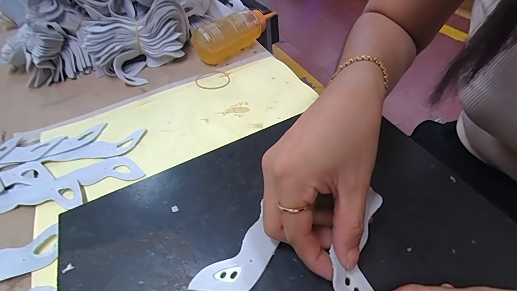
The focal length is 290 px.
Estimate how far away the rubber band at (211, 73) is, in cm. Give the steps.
Edges: (195, 84), (229, 76)
Real size ≈ 4.9 cm
Size in the image = √((229 - 195)² + (84 - 76)²) = 35 px
Depth = focal length × real size / size in the image = 290 × 4.9 / 35 = 40.6 cm
